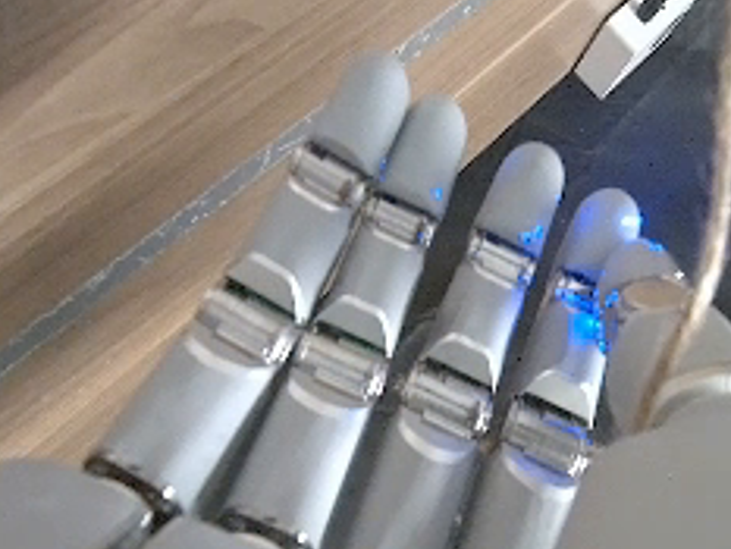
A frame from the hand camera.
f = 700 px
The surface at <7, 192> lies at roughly 220 mm from the camera.
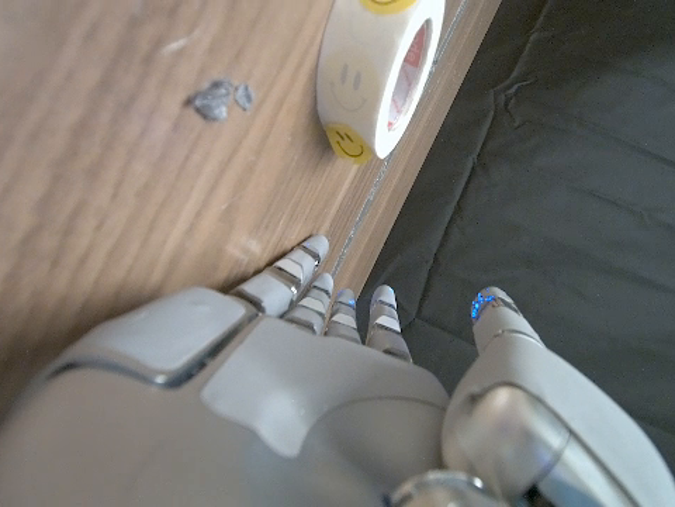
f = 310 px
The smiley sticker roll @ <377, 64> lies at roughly 113 mm from the camera.
